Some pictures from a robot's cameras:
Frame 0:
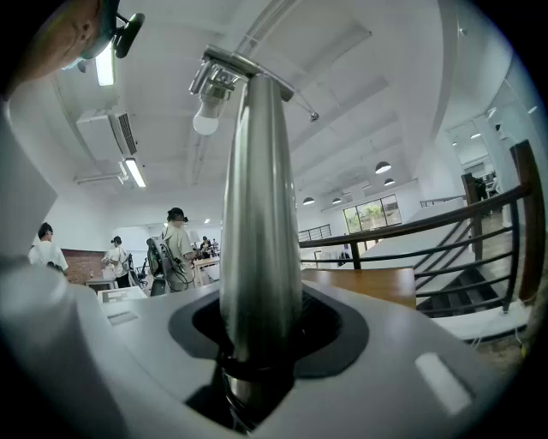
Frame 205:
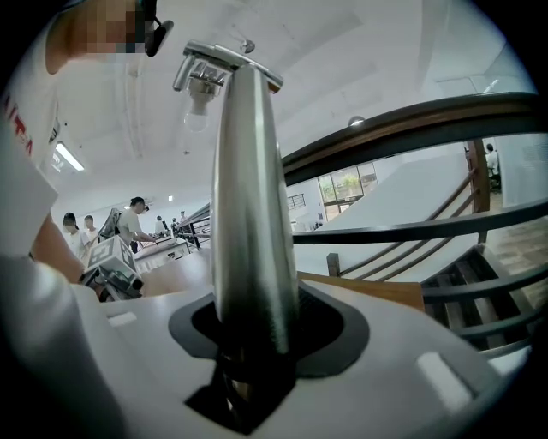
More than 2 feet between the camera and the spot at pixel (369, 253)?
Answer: yes
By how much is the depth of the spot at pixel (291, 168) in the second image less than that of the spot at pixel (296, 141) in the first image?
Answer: 10.5 feet
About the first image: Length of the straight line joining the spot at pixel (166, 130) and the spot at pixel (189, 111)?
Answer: approximately 2.3 feet
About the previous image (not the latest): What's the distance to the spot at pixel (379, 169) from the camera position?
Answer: approximately 9.7 feet
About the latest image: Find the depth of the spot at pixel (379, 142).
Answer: approximately 0.6 feet
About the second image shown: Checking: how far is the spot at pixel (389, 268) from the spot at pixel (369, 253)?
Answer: approximately 1.1 feet
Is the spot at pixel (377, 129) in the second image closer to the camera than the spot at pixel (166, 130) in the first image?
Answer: yes
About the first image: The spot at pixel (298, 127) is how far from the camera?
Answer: approximately 9.7 feet
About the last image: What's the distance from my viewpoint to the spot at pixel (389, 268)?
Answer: approximately 4.2 feet
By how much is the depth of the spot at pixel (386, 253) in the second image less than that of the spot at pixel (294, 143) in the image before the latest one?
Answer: 7.4 feet
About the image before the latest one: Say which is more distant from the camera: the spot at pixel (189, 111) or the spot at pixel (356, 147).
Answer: the spot at pixel (356, 147)
